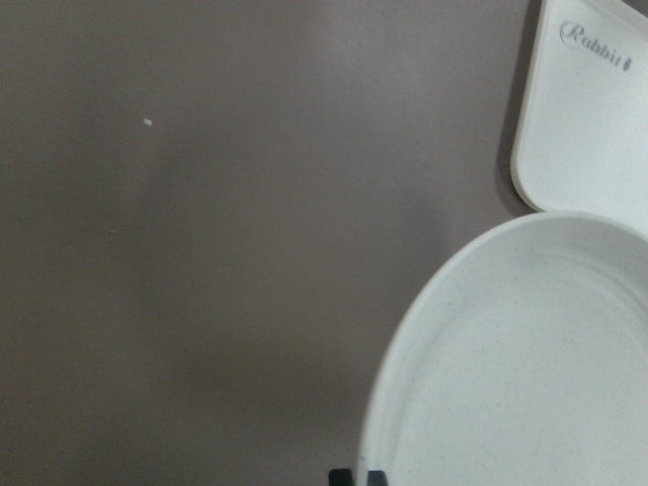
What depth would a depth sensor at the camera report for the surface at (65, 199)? About 9.7 in.
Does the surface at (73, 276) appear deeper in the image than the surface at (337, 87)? No.
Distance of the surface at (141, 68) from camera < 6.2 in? No.
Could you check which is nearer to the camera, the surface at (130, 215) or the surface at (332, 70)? The surface at (130, 215).
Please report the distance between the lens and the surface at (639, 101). About 16.6 in.
